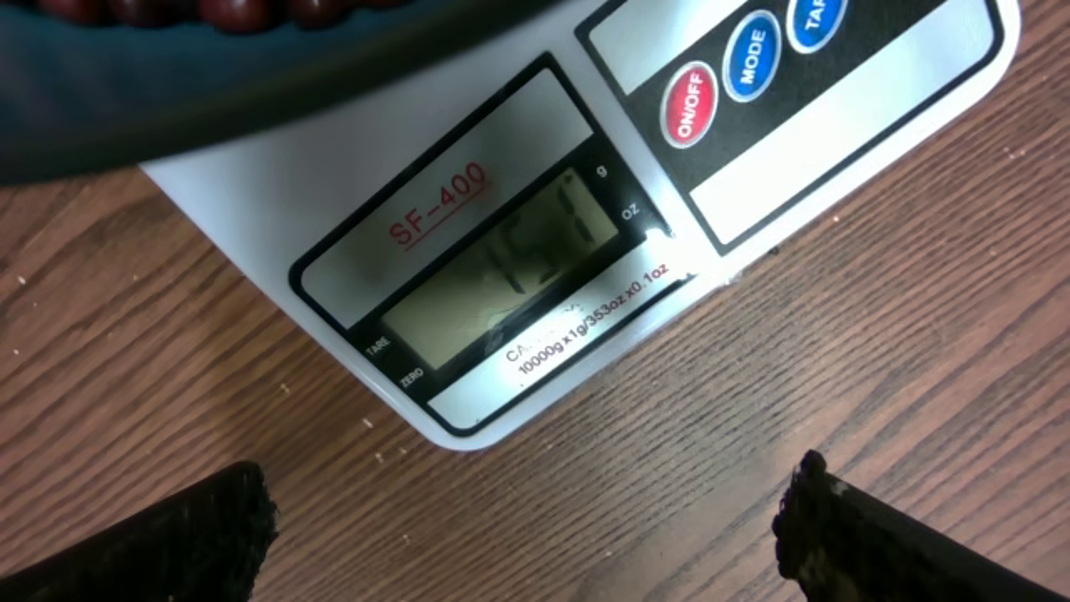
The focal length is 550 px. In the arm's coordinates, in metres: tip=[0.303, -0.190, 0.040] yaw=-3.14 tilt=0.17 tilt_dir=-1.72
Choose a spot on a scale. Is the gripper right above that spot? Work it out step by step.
Scale: at (495, 216)
Where the gripper would land: (529, 405)
Error right in the picture ≈ -0.007 m
Error up in the picture ≈ 0.044 m
Picture right, in the arm's axes = (cos(yaw), sin(yaw)) = (cos(-3.14), sin(-3.14)) = (-1.000, -0.002)
Picture up, in the arm's axes = (-sin(yaw), cos(yaw)) = (0.002, -1.000)
Move = error right × picture right + error up × picture up = -0.007 × (-1.000, -0.002) + 0.044 × (0.002, -1.000) = (0.007, -0.044) m
Target = tip + move = (0.303, -0.190) + (0.007, -0.044) = (0.310, -0.234) m
Length of the move = √(0.007² + (-0.044)²) = 0.045 m
Lined up (within 0.02 m)? 0.045 ≥ 0.02, so no
